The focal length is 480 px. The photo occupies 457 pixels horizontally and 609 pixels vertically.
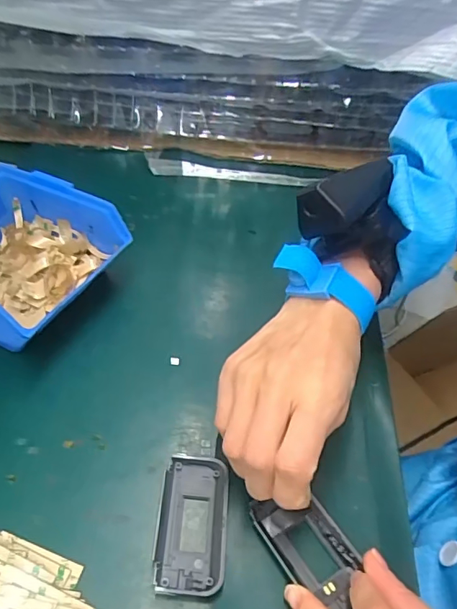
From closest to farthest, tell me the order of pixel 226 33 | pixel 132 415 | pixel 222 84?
pixel 132 415 → pixel 226 33 → pixel 222 84

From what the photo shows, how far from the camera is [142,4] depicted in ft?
1.431

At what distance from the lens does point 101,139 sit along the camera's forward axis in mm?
543

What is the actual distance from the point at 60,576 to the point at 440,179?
31.9 centimetres

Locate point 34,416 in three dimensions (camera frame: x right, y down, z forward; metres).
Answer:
(-0.128, 0.074, 0.301)

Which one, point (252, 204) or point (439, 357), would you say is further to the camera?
point (439, 357)

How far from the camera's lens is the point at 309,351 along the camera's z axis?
10.42 inches

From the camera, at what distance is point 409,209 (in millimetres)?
290

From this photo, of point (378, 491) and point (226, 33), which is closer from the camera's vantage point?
point (378, 491)

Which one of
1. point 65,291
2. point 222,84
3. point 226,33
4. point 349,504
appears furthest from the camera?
point 222,84

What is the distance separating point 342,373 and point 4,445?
21.1cm

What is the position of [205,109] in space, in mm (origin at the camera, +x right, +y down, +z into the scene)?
(-26, -202, 517)

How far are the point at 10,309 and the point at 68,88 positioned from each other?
29.1 centimetres

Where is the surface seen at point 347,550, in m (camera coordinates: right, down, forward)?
(0.064, 0.132, 0.253)

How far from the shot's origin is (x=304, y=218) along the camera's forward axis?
0.968ft

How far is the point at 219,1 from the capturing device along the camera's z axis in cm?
42.9

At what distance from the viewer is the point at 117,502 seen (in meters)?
0.269

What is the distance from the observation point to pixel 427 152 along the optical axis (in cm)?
32.2

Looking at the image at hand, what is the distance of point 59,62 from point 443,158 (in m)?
0.381

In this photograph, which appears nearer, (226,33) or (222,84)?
(226,33)

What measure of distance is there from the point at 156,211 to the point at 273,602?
349 mm

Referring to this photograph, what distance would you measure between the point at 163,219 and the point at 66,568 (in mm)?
324

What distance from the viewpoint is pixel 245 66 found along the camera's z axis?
47.4cm
